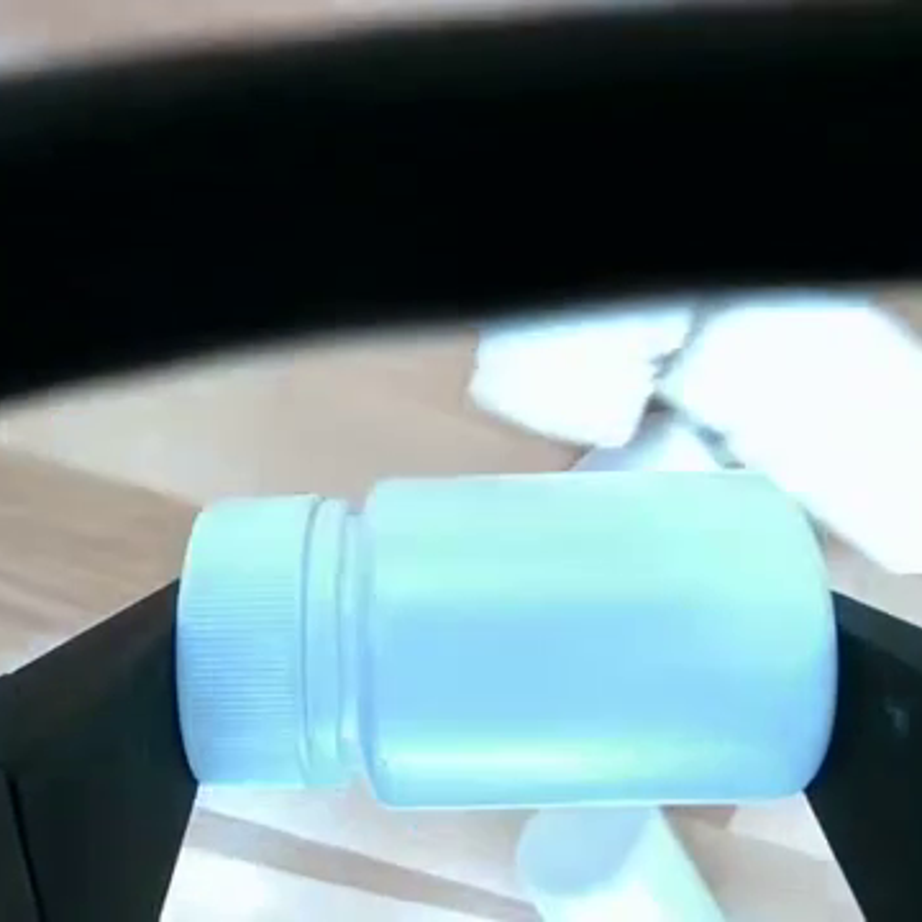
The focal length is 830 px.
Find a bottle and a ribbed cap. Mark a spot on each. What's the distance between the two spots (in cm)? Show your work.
Bottle: pixel (539, 638), depth ≈ 8.4 cm
Ribbed cap: pixel (244, 577), depth ≈ 8.8 cm
Gap across the image ≈ 3.1 cm
Depth gap = 8.8 - 8.4 = 0.4 cm
Distance = √(gap across the image² + depth gap²) = √(3.1² + 0.4²) = 3.1 cm
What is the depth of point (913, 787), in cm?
7.6
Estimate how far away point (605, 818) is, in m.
0.209
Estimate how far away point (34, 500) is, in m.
0.213
